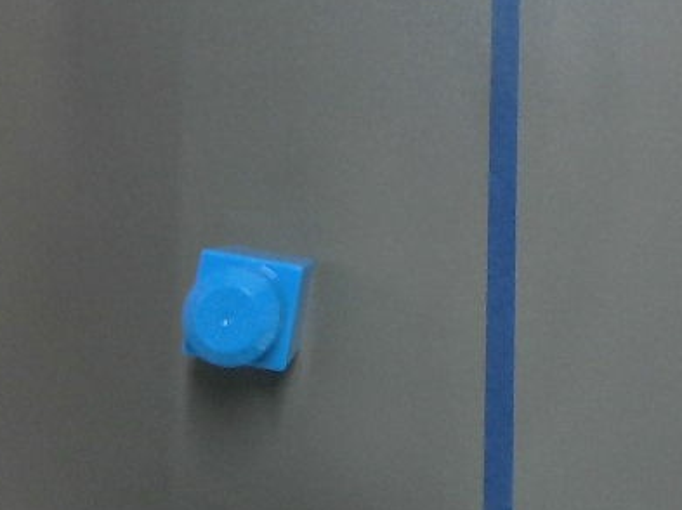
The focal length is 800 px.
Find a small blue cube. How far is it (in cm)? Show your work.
Position in the image: (242, 309)
Endpoints: (234, 367), (254, 252)
Size in pixels = √((254 − 234)² + (367 − 252)²) = 117 px
True size ≈ 3.4 cm
Distance from the camera = focal length × true size ÷ size in pixels = 800 × 3.4 ÷ 117 = 23.2 cm
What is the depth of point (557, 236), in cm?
28.1
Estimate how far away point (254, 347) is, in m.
0.223
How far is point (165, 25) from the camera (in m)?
0.284
